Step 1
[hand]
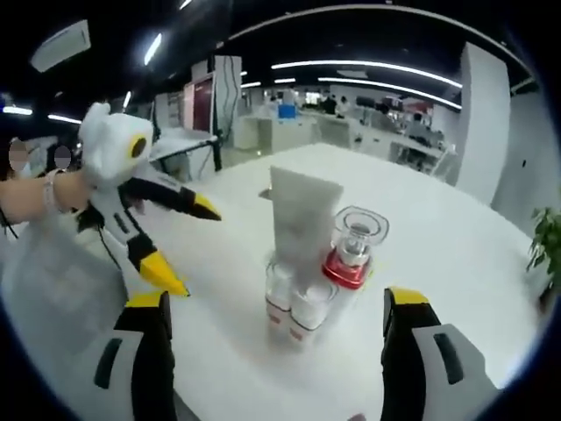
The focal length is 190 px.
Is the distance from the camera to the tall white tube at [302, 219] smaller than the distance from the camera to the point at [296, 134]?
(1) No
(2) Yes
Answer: 2
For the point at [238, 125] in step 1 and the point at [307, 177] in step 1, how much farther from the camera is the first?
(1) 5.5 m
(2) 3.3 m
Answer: 2
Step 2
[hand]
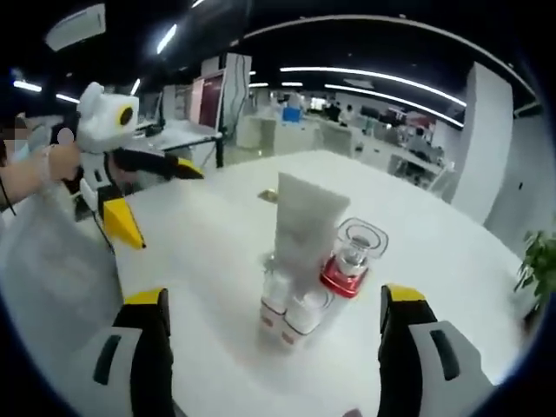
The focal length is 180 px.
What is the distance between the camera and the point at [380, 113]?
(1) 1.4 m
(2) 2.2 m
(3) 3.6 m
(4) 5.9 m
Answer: 3
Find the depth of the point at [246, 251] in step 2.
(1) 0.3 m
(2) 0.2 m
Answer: 1
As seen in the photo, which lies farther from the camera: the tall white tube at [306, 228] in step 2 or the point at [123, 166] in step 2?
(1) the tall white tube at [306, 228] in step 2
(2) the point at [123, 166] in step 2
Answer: 2
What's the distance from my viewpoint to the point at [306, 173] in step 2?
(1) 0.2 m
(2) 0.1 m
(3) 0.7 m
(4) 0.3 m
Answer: 3
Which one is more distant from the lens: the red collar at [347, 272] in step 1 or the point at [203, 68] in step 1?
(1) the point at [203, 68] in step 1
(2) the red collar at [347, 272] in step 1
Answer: 1
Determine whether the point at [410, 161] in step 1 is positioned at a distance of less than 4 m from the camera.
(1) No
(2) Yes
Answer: 2
